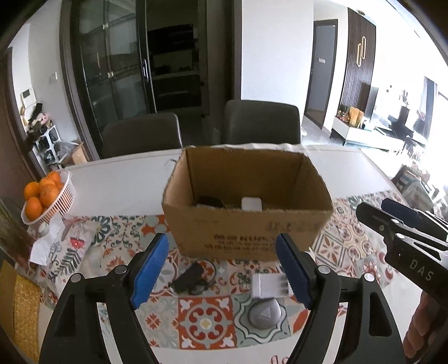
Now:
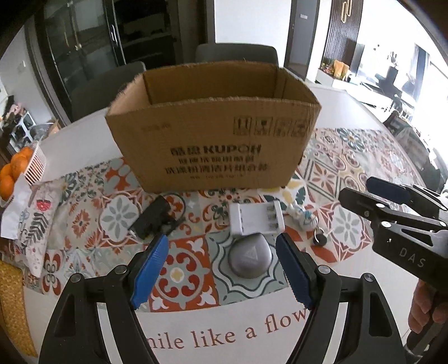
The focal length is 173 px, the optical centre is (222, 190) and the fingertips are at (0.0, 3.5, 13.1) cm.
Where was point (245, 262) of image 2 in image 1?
[261, 318]
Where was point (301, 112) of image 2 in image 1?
[317, 218]
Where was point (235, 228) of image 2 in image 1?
[255, 292]
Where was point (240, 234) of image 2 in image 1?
[259, 297]
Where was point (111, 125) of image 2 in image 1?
[166, 211]
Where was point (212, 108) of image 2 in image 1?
[253, 216]
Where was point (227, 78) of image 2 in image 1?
[259, 164]
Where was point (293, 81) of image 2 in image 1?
[314, 177]
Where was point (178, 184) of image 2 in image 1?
[211, 254]
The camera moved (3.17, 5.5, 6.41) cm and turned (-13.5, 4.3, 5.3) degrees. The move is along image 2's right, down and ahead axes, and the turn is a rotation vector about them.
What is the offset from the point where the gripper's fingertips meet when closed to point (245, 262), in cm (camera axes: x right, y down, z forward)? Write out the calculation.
Same point in image 1: (261, 318)
Lens distortion: too large to triangulate
Depth by eye ≈ 18.7 cm
Right of the camera ≈ 2.8 cm
Down from the camera ≈ 8.3 cm
Offset = (right, down, depth) − fingertips = (2.8, 8.3, 18.7) − (0.0, 3.5, 13.1) = (2.8, 4.8, 5.6) cm
Would closing now pinch that exact spot? no
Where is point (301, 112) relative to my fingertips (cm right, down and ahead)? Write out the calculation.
Same point in image 1: (317, 218)
Lens distortion: too large to triangulate
Depth by eye ≈ 14.8 cm
Right of the camera ≈ 8.0 cm
Down from the camera ≈ -7.8 cm
Offset = (right, down, depth) − fingertips = (8.0, -7.8, 14.8) − (0.0, 3.5, 13.1) = (8.0, -11.3, 1.7) cm
Would closing now pinch that exact spot? no
